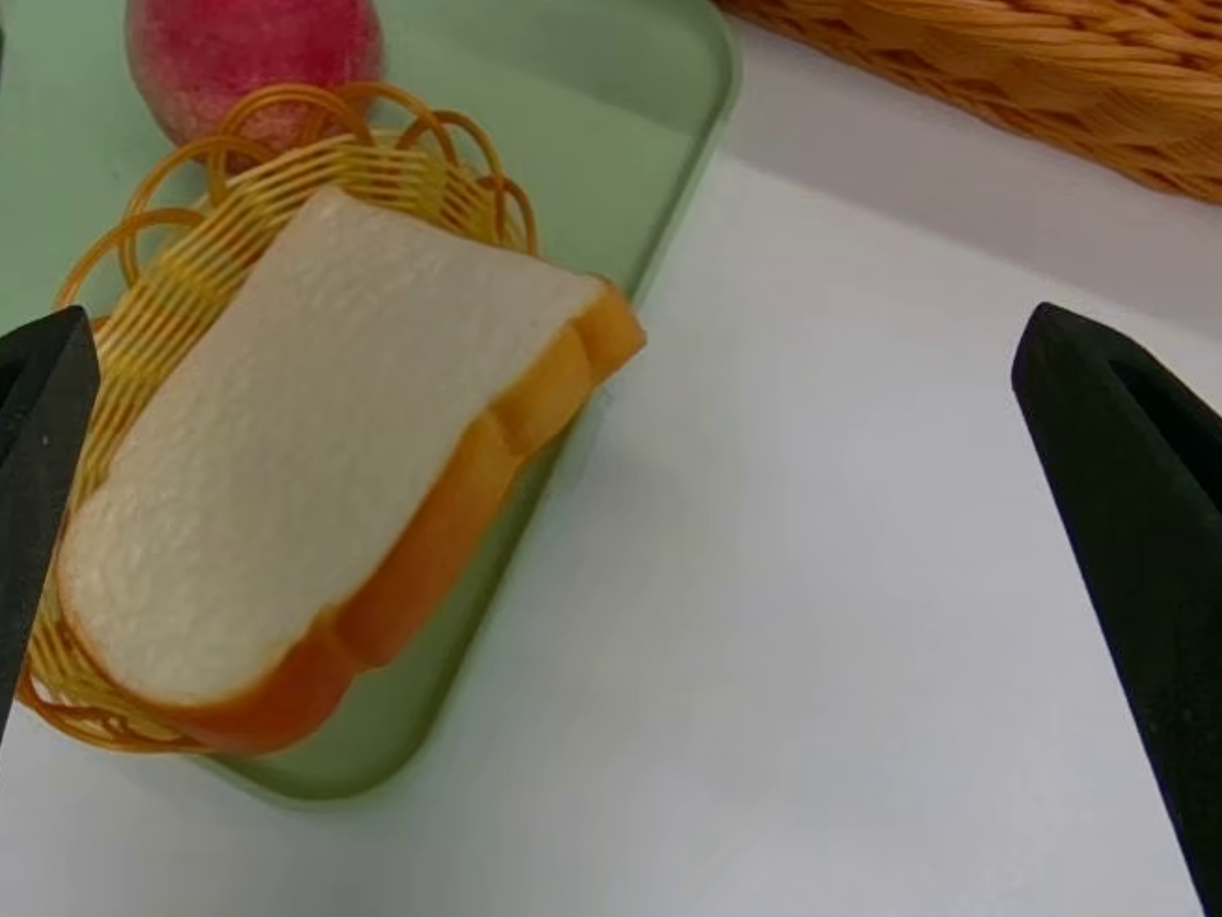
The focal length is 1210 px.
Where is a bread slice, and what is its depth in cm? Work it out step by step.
Pixel: (408, 349)
Edges: (137, 700), (494, 247)
Size in the image = sqrt((494 - 137)^2 + (700 - 247)^2) = 577 px
Physical size ≈ 12.7 cm
Depth = focal length * physical size / size in the image = 1210 * 12.7 / 577 = 26.6 cm
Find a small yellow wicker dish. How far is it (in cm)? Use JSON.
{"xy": [416, 168], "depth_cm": 33.1}
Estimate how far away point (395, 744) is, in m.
0.322
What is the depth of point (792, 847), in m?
0.308
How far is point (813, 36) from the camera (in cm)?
37.0
